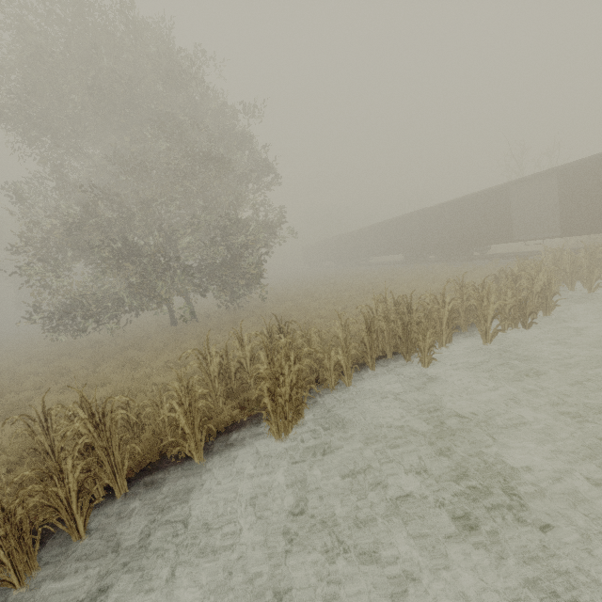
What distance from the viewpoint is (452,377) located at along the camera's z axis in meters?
7.55

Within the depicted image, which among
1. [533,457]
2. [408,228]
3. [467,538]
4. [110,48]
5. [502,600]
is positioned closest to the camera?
[502,600]

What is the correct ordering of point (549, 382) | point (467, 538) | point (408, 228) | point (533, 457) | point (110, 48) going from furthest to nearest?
1. point (408, 228)
2. point (110, 48)
3. point (549, 382)
4. point (533, 457)
5. point (467, 538)

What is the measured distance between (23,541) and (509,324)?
11.9 meters

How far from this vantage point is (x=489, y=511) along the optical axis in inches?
161

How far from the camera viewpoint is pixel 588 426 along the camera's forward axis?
5.30m

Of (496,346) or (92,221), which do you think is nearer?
(496,346)

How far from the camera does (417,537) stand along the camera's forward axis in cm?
390

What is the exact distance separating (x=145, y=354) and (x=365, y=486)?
1223 centimetres

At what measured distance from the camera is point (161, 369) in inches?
407

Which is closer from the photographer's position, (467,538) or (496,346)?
(467,538)

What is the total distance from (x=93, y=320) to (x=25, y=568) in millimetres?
13976

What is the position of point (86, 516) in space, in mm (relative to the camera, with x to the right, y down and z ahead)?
(-3227, 3241, 4520)

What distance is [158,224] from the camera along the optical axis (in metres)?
16.0

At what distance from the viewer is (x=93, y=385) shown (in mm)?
10312

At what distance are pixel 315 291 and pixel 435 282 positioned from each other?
30.8ft

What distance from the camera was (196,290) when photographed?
17.5 metres

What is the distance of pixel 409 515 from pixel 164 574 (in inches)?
132

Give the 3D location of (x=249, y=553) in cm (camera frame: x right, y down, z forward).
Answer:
(-68, 336, 400)

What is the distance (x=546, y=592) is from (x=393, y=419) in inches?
130

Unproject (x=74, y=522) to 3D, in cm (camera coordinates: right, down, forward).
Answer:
(-331, 324, 440)

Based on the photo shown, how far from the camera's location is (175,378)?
930 centimetres

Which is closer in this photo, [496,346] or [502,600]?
[502,600]
